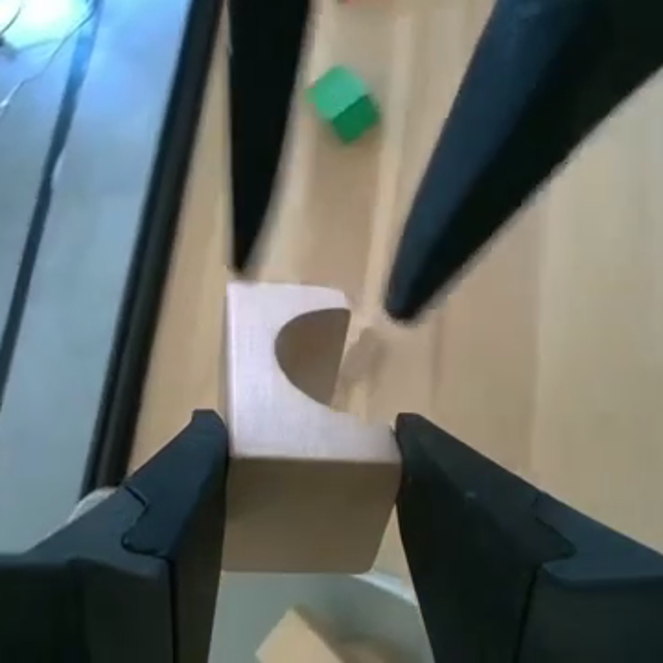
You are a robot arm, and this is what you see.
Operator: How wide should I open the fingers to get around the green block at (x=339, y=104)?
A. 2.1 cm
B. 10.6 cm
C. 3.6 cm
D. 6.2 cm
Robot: C. 3.6 cm
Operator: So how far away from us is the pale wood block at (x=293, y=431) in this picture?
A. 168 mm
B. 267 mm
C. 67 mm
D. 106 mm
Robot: D. 106 mm
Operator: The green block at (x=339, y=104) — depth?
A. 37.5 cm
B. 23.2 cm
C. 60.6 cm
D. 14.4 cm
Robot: A. 37.5 cm
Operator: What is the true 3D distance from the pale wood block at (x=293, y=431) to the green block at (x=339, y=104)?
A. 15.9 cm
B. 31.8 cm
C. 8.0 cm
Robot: B. 31.8 cm
